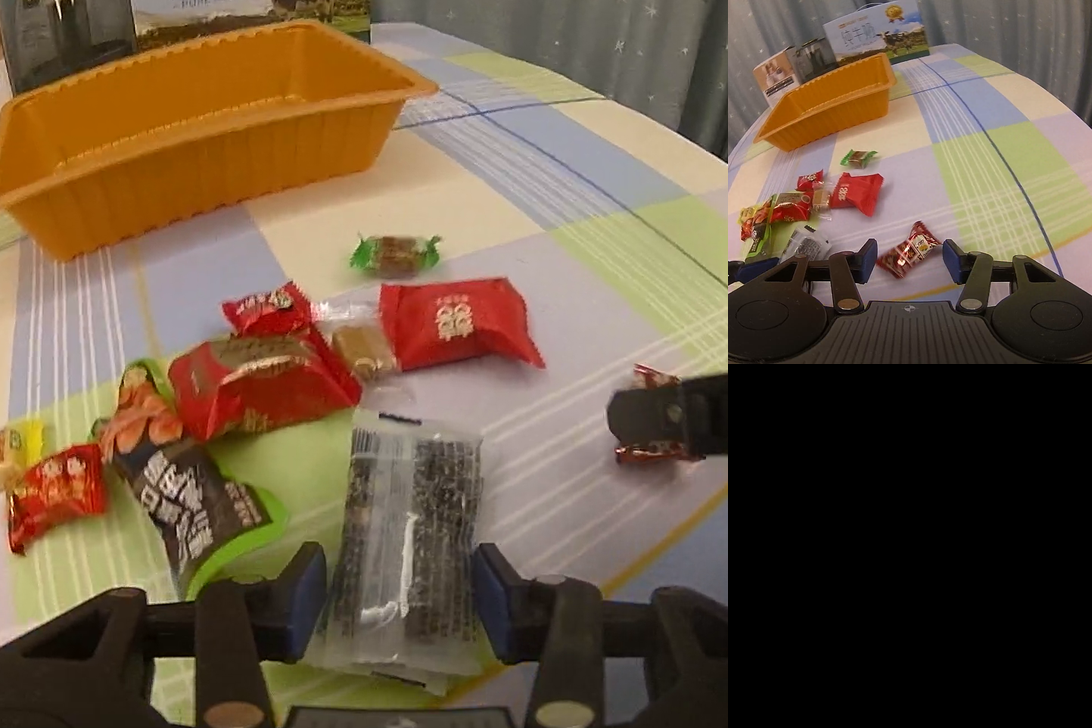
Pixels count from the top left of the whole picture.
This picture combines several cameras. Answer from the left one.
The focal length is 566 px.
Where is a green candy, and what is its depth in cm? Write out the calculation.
Pixel: (396, 253)
Endpoints: (350, 258), (439, 258)
Apparent span = 439 - 350 = 89 px
Real span ≈ 4.2 cm
Distance = focal length * real span / apparent span = 566 * 4.2 / 89 = 26.7 cm
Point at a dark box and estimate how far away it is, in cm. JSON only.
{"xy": [67, 22], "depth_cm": 37.8}
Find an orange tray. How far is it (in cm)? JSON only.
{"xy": [188, 159], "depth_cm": 26.1}
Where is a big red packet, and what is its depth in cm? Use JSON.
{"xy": [460, 321], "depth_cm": 21.4}
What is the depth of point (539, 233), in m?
0.298
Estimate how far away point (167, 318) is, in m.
0.248
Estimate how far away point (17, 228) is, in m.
0.309
